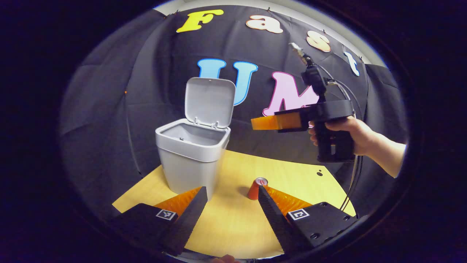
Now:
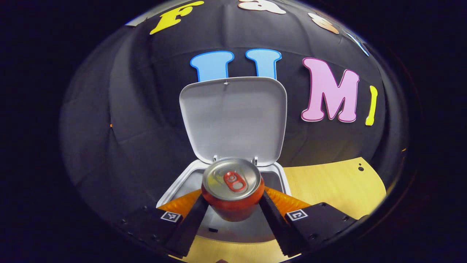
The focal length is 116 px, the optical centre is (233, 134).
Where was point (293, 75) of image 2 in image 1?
[263, 82]
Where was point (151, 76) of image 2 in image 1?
[168, 65]
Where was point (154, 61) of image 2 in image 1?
[173, 54]
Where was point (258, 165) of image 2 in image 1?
[216, 126]
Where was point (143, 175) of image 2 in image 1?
[137, 136]
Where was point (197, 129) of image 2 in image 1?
[190, 100]
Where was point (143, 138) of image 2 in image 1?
[148, 107]
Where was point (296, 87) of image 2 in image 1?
[263, 91]
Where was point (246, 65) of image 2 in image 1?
[231, 71]
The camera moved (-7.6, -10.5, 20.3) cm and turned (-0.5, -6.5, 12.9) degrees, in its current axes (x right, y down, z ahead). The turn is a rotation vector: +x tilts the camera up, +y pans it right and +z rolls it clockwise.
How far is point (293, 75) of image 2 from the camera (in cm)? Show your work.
Match in image 1: (263, 82)
Lens distortion: too large to triangulate
Depth by eye ≈ 33.6 cm
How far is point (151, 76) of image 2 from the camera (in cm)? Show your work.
Match in image 1: (168, 65)
Lens distortion: too large to triangulate
Depth by eye ≈ 36.6 cm
